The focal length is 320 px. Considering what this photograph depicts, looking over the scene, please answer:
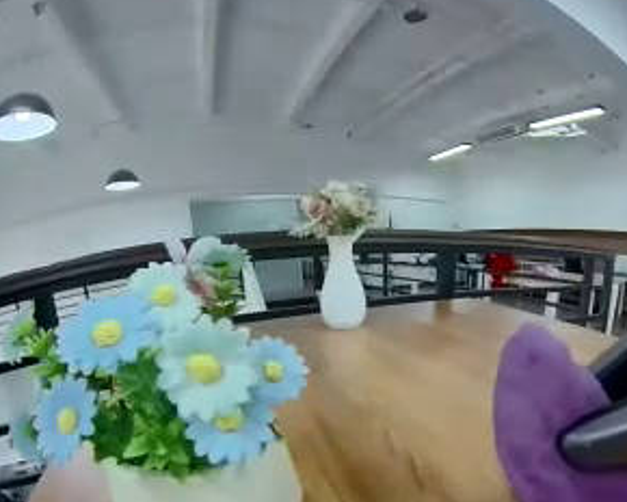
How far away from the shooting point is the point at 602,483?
0.100 metres

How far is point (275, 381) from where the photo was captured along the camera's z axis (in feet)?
0.507

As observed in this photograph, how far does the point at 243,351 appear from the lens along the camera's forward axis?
118 mm

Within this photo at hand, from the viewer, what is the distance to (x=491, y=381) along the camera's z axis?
37.0cm

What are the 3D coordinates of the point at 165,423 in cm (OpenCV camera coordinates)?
(-6.8, 6.9, 12.6)

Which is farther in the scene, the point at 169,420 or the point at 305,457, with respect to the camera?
the point at 305,457

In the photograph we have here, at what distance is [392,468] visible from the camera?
8.73 inches

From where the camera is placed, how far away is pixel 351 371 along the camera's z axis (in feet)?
1.495

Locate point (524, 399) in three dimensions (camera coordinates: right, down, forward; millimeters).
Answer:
(116, 75, 142)

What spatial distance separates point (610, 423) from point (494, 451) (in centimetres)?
15.4

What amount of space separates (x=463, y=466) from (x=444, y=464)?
1.7cm

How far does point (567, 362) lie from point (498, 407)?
4.8cm

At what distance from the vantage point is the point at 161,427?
0.410 ft

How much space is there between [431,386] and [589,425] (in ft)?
0.917

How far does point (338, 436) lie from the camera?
11.14 inches

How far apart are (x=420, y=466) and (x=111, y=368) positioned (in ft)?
0.784

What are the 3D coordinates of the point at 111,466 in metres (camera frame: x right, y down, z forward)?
(-0.119, 0.107, 0.146)

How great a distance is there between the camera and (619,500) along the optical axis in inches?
3.60

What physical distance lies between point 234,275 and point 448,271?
108.6 cm
